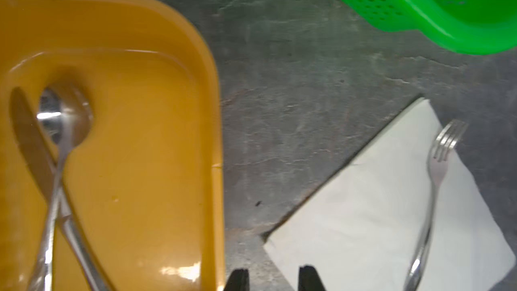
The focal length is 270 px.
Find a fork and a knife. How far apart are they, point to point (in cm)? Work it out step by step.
Fork: pixel (438, 170), depth ~ 26.0 cm
Knife: pixel (28, 139), depth ~ 19.7 cm
Offset in the image plane ~ 33.9 cm
Depth offset = 26.0 - 19.7 = 6.3 cm
Straight-line distance = sqrt(offset in the image plane**2 + depth offset**2) = sqrt(33.9**2 + 6.3**2) = 34.5 cm
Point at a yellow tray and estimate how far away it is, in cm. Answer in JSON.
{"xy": [149, 92], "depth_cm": 21.1}
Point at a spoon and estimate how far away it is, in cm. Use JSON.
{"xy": [62, 126], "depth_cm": 19.1}
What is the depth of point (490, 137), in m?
0.273
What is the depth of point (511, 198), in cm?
28.2
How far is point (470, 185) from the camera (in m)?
0.269
